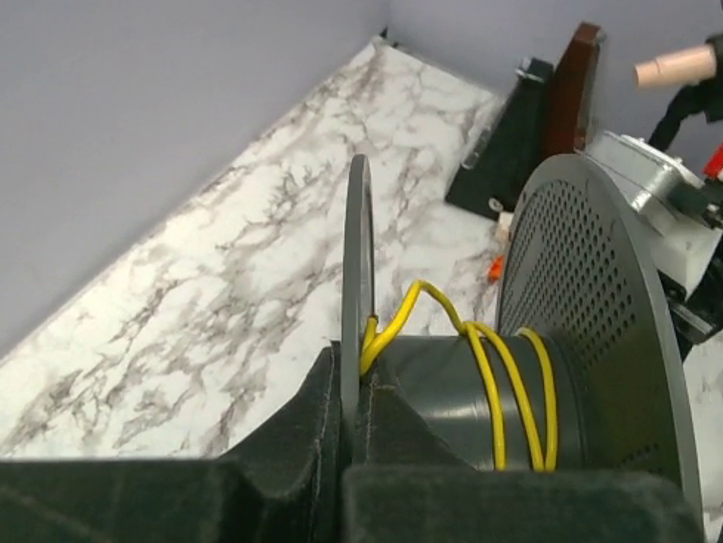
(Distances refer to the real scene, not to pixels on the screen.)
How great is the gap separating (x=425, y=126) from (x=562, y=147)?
20.6cm

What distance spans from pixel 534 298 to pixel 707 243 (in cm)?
11.7

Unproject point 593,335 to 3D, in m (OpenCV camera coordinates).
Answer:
(0.060, 0.017, 0.148)

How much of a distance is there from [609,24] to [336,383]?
2.655ft

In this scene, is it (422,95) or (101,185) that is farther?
(422,95)

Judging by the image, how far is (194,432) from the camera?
59.0 centimetres

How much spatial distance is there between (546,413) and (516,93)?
529 millimetres

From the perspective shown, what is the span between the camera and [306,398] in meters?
0.109

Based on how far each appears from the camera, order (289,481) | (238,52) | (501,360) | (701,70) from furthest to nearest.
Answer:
(238,52) > (701,70) > (501,360) > (289,481)

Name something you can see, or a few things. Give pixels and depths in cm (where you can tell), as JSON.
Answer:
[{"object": "thin yellow cable", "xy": [497, 389]}, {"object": "perforated outer flange", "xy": [601, 301], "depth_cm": 14.3}]

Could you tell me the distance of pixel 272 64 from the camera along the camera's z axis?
0.790 m

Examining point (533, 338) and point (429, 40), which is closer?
point (533, 338)

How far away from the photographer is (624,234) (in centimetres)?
13.0

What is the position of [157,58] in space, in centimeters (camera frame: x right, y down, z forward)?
(-21.5, -22.4, 62.4)

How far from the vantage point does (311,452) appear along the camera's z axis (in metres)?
0.083

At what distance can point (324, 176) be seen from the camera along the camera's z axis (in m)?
0.790

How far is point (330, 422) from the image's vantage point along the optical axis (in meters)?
0.096

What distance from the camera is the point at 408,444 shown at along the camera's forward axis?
8.6cm
